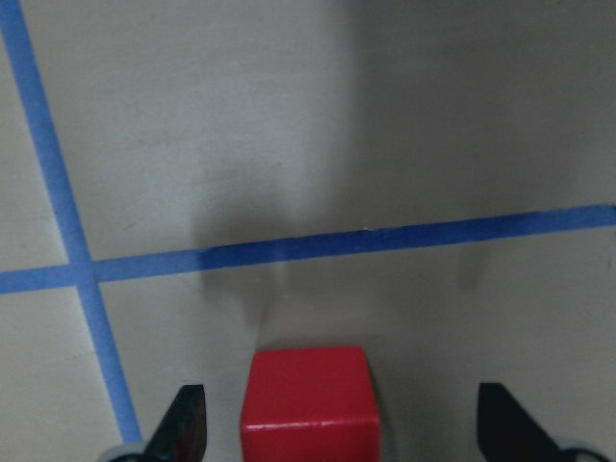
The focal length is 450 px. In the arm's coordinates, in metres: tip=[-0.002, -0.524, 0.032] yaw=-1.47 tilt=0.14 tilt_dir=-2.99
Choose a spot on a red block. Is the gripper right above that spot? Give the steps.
Red block: at (309, 411)
Going straight down, the gripper lands at: (340, 360)
Gap right in the image ≈ -0.014 m
Gap up in the image ≈ -0.007 m
Image right, in the arm's axes = (cos(yaw), sin(yaw)) = (cos(-1.47), sin(-1.47)) = (0.101, -0.995)
Image up, in the arm's axes = (-sin(yaw), cos(yaw)) = (0.995, 0.101)
Move = gap right × image right + gap up × image up = -0.014 × (0.101, -0.995) + (-0.007) × (0.995, 0.101) = (-0.008, 0.013) m
New position = tip + move = (-0.002, -0.524) + (-0.008, 0.013) = (-0.010, -0.511) m
Length of the move = √((-0.008)² + 0.013²) = 0.015 m
Lined up (within 0.02 m)? 0.015 < 0.02, so yes
